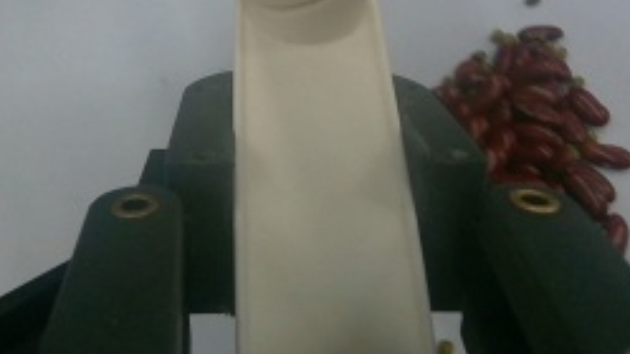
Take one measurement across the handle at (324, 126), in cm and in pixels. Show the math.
Physical span: about 2.6 cm
Endpoints: (234, 128), (399, 125)
Span in the image = sqrt((399 - 234)^2 + (128 - 125)^2) = 165 px
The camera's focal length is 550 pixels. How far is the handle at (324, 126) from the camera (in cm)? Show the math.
Distance = focal length * physical span / span in the image = 550 * 2.6 / 165 = 8.7 cm
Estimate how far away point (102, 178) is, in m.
0.194
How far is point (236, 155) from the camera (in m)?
0.084
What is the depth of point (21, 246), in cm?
18.5
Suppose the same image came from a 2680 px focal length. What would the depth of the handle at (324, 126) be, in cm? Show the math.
Distance = focal length * physical span / span in the image = 2680 * 2.6 / 165 = 42.2 cm
